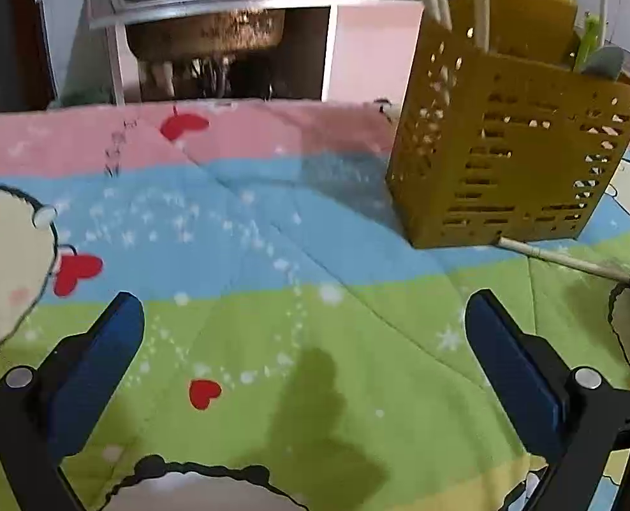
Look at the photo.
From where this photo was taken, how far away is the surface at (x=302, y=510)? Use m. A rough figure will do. Looks like 0.13 metres.
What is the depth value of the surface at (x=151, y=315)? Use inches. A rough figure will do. Maybe 7 inches.
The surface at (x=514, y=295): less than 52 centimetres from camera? yes
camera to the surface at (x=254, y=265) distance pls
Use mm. Around 210 millimetres.
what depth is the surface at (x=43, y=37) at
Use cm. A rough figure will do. Somewhere near 95 centimetres.
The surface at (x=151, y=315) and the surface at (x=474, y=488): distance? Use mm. Looks like 169 millimetres.
